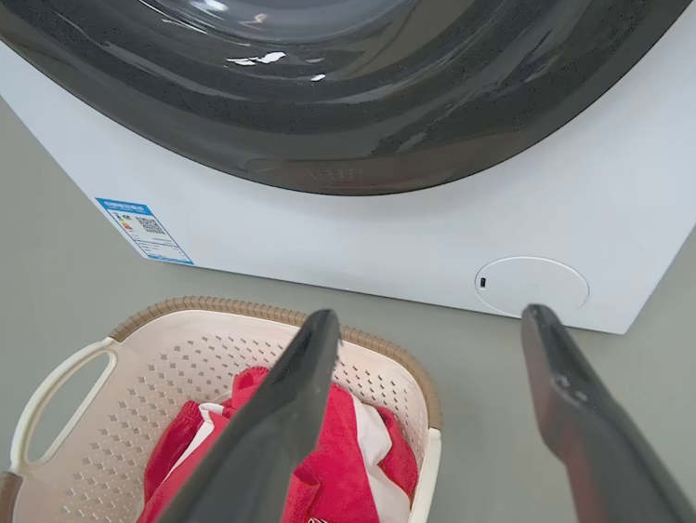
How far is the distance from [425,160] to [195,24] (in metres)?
0.169

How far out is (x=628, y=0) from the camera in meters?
0.166

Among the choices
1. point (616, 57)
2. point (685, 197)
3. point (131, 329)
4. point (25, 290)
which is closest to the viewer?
point (616, 57)

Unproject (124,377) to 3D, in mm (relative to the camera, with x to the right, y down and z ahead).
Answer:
(-187, 98, 423)

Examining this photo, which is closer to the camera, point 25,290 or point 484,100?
point 484,100

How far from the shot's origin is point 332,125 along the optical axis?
0.295 meters

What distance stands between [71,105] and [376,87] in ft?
0.943

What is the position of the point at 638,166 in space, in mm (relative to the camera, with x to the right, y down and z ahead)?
(188, -62, 271)

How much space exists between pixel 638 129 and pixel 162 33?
0.306 meters

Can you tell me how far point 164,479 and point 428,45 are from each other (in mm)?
402

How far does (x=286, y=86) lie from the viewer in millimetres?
296

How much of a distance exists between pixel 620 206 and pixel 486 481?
26.5cm

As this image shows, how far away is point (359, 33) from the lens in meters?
0.257

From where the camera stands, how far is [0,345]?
2.052 feet

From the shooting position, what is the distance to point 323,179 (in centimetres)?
33.3

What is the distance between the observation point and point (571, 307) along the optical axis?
0.429 metres

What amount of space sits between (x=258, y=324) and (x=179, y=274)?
25.5 cm

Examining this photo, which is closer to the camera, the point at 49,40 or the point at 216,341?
the point at 49,40

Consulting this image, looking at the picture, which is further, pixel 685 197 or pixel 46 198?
pixel 46 198

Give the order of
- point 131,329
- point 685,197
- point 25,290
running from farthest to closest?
point 25,290 > point 131,329 > point 685,197

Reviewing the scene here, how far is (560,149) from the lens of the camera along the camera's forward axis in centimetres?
27.9

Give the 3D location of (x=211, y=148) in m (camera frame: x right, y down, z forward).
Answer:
(-0.098, -0.082, 0.350)

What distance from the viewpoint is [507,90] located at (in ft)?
0.729
